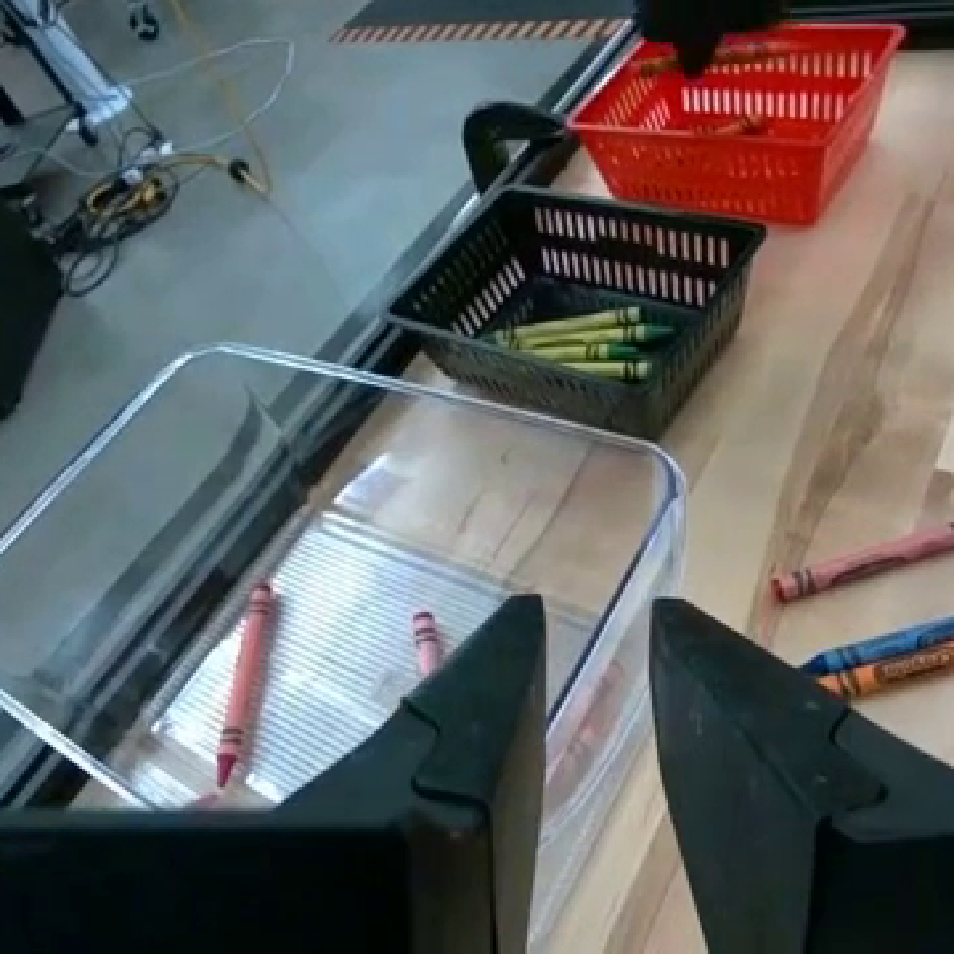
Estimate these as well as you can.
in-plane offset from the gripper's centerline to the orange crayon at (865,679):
right: 10.7 cm and down: 10.7 cm
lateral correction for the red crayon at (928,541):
right: 14.0 cm
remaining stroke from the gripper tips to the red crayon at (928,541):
19.5 cm
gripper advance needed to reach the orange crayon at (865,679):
15.6 cm
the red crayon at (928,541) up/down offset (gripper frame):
down: 7.3 cm
